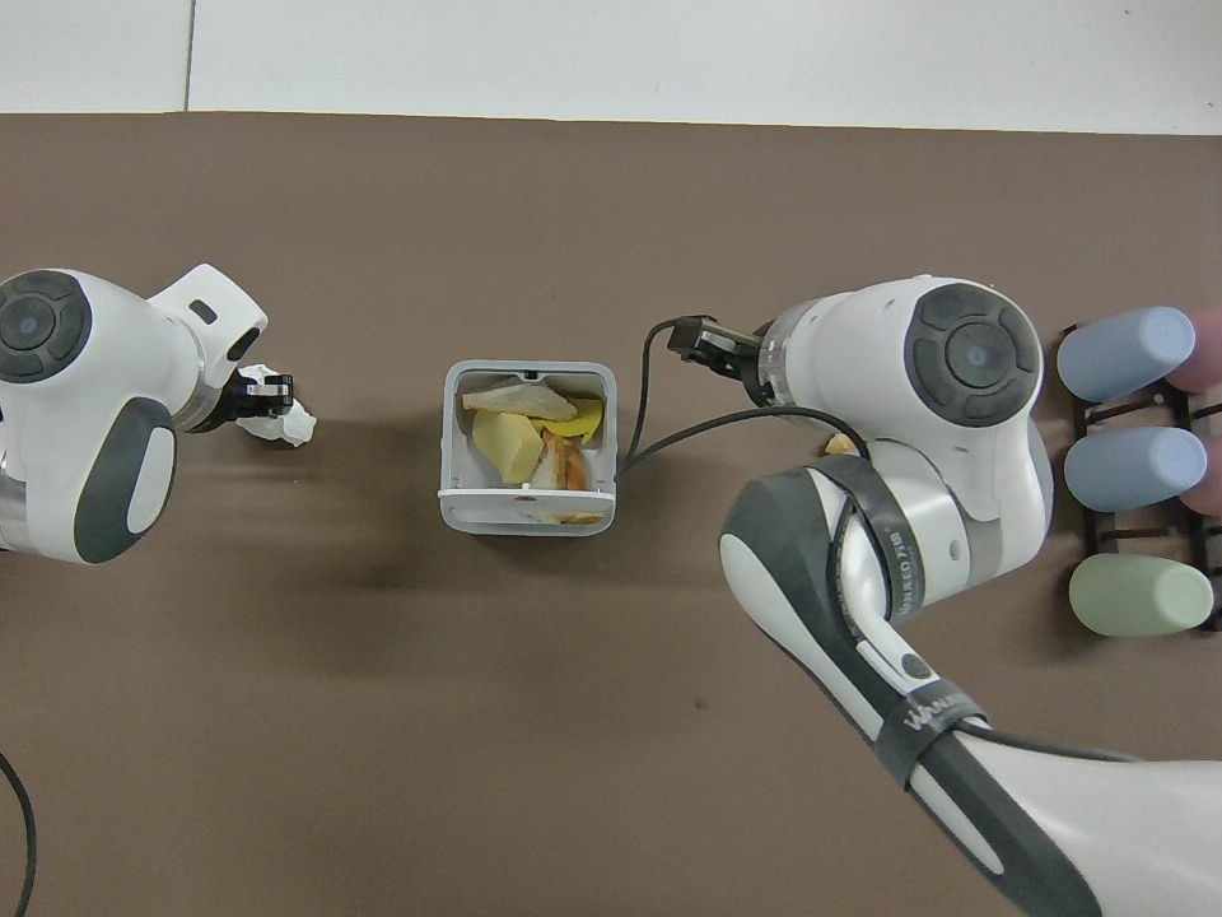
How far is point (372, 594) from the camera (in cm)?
86.0
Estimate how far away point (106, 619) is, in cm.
84.8
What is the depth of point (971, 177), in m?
0.928
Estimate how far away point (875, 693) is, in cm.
41.8
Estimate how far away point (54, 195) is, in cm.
92.3
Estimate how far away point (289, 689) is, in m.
0.849
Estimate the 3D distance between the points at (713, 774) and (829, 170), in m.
0.634
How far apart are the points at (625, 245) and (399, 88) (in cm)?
29.7
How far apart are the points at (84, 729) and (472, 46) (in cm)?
79.5
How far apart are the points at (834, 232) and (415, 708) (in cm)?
65.2
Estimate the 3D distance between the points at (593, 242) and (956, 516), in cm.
55.1
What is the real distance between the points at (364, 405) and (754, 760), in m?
0.521
